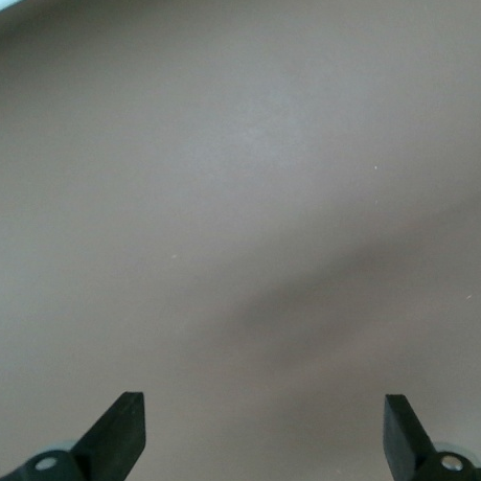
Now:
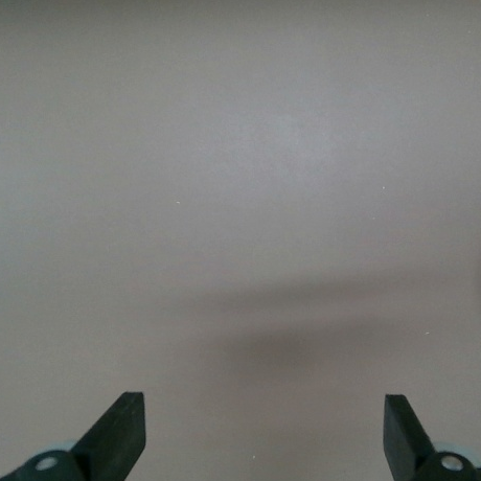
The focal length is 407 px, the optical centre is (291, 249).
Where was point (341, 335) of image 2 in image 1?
[378, 328]
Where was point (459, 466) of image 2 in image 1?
on the gripper
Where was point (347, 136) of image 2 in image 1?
[318, 126]
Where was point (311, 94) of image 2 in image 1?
[265, 95]
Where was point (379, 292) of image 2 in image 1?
[403, 273]
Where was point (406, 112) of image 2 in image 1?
[371, 79]
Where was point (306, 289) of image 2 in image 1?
[329, 295]
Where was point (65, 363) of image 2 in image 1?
hidden
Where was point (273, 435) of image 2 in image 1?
[343, 445]
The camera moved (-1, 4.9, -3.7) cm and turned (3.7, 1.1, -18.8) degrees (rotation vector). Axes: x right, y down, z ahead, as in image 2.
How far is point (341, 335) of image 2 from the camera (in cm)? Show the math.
Same point in image 1: (378, 328)
Lens distortion: small
Corrected for the turn = (378, 328) rotated by (-3.7, -1.1, 18.8) degrees = (337, 378)
Shift in y = 378 - 335 = 43 px
Pixels from centre = 378 - 249 = 129 px
Depth = (focal length × move down - pixels from centre × move ahead) / shift = (407 × 4.9 - 129 × (-3.7)) / 43 = (1994.3 - (-477.3)) / 43 = 2471.6 / 43 = 57.5 cm
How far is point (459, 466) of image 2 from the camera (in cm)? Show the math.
Same point in image 1: it moves with the camera, so can't triangulate
Depth ≈ 10.1 cm
